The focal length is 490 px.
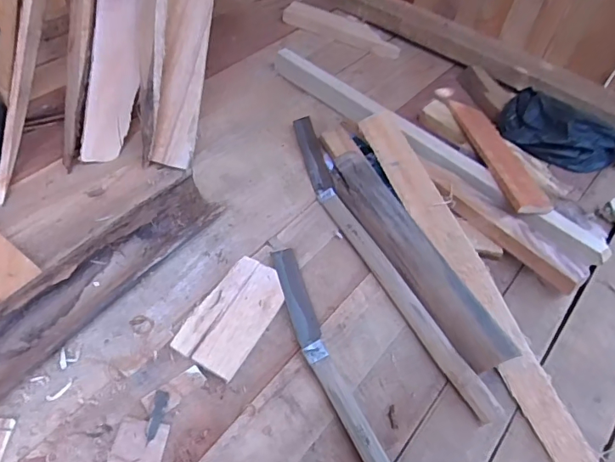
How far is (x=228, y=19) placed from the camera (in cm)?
126.9

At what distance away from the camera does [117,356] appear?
2.137 feet

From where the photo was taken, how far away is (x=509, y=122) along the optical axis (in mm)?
1018

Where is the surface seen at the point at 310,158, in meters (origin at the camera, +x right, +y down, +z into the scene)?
(0.006, -0.137, 0.922)

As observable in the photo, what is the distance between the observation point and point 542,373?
0.669m

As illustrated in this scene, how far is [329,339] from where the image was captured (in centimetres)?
69.2

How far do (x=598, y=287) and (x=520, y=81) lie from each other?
1.739 ft

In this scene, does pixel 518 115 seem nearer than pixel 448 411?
No

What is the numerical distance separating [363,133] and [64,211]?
0.545m

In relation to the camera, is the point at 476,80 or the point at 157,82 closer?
the point at 157,82

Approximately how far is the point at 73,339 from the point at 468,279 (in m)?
0.572

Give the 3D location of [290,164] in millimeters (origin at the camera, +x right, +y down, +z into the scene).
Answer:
(-33, -125, 915)

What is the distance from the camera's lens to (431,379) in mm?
671

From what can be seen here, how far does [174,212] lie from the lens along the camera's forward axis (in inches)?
30.91

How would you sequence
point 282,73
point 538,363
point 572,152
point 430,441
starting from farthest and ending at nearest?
point 282,73
point 572,152
point 538,363
point 430,441

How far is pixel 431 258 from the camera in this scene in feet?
2.494

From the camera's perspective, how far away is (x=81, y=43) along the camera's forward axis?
0.790 m

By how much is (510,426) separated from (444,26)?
98.3 centimetres

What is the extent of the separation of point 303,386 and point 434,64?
861mm

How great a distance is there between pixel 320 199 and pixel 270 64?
0.436 m

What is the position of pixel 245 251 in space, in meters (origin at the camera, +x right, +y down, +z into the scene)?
(-0.098, 0.033, 0.782)

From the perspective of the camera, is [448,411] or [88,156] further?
[88,156]

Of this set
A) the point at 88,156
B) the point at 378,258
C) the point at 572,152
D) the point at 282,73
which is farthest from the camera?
the point at 282,73
